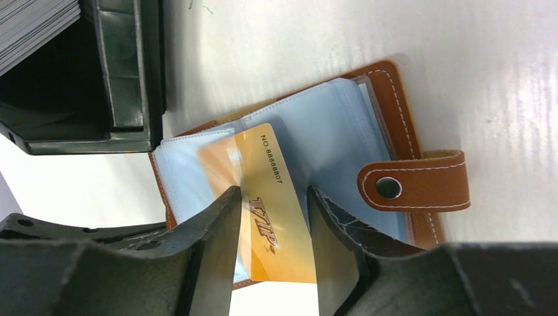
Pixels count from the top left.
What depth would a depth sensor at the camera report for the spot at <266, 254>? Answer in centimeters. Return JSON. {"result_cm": 16.4}
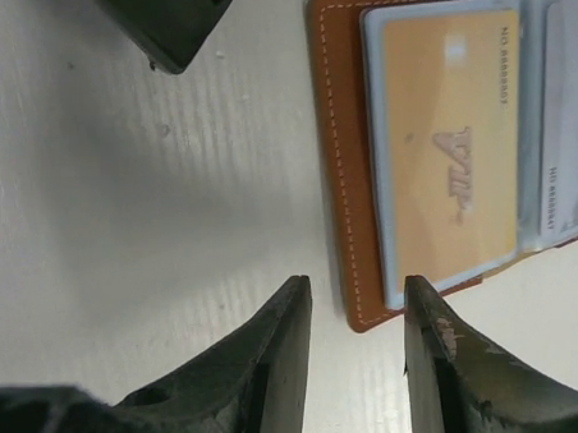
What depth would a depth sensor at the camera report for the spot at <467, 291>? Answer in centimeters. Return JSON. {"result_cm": 20.4}
